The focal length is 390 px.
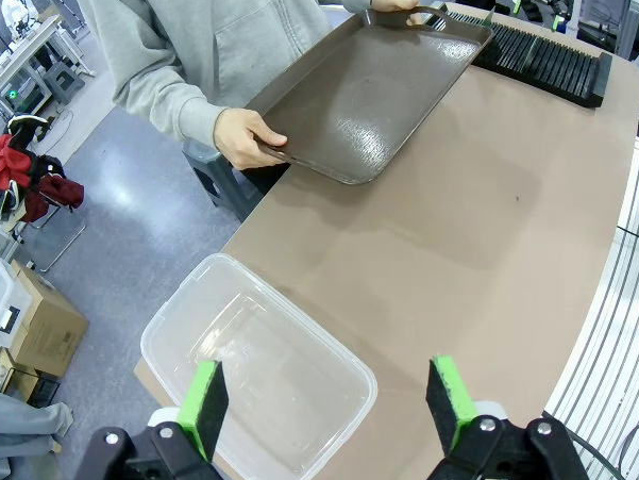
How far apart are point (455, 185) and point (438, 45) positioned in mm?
242

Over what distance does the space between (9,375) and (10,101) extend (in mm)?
3139

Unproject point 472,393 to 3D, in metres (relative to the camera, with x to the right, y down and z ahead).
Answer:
(0.209, 0.208, 0.469)

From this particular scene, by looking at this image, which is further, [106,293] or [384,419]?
[106,293]

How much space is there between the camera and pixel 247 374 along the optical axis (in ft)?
1.843

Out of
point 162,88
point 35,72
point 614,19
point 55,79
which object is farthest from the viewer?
point 55,79

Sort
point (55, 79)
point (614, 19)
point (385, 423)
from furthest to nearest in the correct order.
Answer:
point (55, 79)
point (614, 19)
point (385, 423)

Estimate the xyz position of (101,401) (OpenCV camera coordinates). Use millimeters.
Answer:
(-1056, 771, 1536)

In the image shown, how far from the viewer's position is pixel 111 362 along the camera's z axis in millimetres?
1628

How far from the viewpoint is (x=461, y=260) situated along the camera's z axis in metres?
0.561

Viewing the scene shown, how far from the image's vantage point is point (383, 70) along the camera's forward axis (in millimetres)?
576

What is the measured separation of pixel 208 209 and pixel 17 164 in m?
1.116

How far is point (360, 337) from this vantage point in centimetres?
54.6

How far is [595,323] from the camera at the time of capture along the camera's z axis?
1.865 ft

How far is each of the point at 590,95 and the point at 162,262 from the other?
184.8 cm

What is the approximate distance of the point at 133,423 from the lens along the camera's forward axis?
1.448 m

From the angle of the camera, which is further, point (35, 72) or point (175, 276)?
point (35, 72)

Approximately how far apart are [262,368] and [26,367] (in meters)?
1.715

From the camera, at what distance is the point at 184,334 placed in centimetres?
57.5

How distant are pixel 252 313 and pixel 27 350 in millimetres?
1571

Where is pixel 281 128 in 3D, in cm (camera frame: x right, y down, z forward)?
(-6.0, -17.5, 58.6)

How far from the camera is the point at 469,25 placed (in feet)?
1.771
